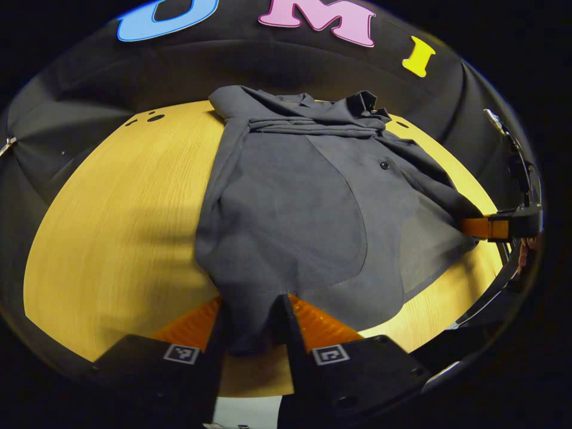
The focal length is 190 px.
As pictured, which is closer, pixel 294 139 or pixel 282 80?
pixel 294 139

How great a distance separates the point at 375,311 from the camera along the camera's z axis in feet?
0.438

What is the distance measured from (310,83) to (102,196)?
66.0cm

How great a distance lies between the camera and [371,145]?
1.142 ft

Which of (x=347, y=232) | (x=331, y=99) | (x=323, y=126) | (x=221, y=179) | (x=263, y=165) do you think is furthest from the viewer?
(x=331, y=99)

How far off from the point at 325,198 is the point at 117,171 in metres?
0.338

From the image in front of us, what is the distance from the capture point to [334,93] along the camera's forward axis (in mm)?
532

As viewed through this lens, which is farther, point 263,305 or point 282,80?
point 282,80

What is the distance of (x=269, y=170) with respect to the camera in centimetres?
25.2

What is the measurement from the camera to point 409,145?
1.091 ft

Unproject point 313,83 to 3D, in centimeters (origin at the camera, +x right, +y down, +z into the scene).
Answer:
(11.1, -49.0, 48.7)

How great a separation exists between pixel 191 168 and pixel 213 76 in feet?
1.461

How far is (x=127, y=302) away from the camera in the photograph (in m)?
0.108

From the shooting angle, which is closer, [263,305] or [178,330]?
[178,330]

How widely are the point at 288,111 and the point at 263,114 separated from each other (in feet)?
0.189

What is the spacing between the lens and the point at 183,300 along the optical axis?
12.5 cm

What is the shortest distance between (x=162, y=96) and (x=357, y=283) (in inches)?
29.23

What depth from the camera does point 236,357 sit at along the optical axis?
9.9cm

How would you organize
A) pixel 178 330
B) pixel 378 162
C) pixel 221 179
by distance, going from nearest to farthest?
pixel 178 330, pixel 221 179, pixel 378 162

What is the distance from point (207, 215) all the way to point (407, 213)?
0.247m

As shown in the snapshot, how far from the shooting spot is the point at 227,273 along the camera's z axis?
140mm

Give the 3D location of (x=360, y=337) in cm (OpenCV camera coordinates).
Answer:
(4.4, 7.4, 7.8)

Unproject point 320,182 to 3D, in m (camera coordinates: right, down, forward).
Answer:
(0.046, -0.048, 0.244)
